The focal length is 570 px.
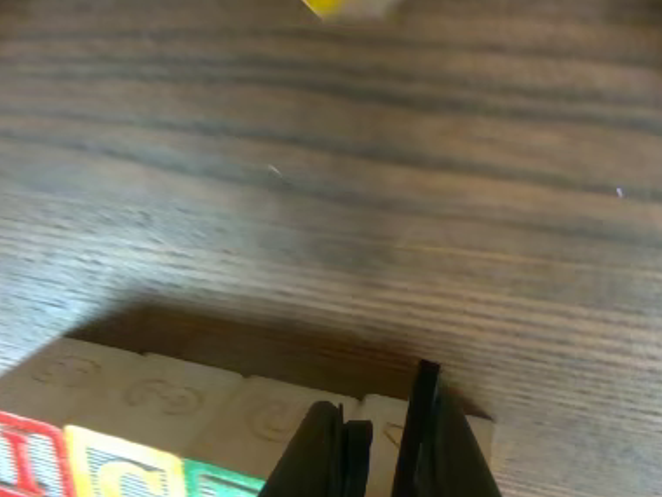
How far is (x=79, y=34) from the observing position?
0.404ft

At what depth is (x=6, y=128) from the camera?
0.140 m

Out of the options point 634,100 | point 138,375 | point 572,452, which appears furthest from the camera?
point 138,375

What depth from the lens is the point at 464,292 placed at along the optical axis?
0.380 ft

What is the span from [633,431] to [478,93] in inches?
2.99

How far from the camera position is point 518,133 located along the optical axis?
10.0cm

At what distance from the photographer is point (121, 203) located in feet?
0.449

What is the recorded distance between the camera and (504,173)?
0.341 ft

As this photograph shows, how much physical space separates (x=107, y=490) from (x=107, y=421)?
0.055ft

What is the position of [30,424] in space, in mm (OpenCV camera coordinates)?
(-68, 40, 131)

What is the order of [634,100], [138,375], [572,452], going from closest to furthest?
[634,100]
[572,452]
[138,375]

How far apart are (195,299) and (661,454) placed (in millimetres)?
108

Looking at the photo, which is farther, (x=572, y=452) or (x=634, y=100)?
(x=572, y=452)

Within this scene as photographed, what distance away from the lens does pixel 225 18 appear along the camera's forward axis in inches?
4.36

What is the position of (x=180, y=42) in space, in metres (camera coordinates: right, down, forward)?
(-0.031, -0.043, 0.116)

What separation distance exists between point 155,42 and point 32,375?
88 mm

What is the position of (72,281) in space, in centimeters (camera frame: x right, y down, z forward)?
(-6.9, 0.9, 15.2)

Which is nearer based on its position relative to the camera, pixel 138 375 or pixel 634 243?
pixel 634 243

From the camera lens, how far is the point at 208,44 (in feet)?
0.374

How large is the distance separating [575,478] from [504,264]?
0.053m

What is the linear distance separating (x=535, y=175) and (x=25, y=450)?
5.08 inches

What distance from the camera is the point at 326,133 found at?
113mm
